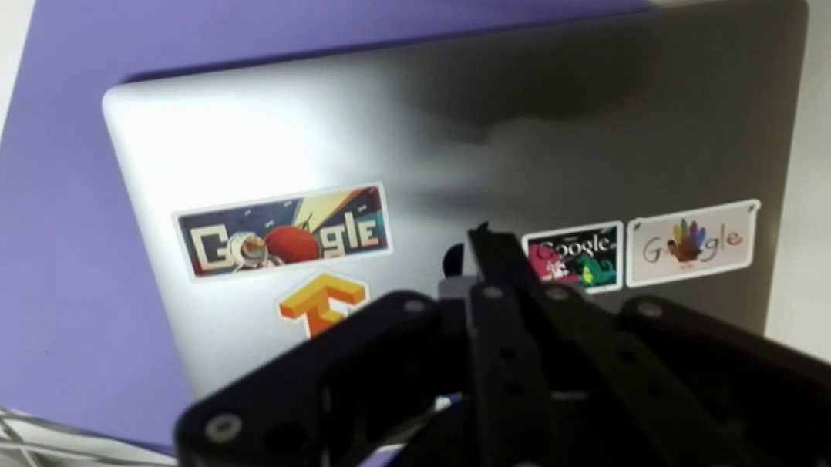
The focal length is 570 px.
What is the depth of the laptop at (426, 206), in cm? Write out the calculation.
Real span: about 30.6 cm
Endpoints: (145, 245), (788, 157)
Span in pixels = sqrt((788 - 145)^2 + (245 - 157)^2) = 649 px
Depth = focal length * real span / span in pixels = 570 * 30.6 / 649 = 26.9 cm
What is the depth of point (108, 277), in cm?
27.8
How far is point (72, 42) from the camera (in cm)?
23.7
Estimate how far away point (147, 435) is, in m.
0.316
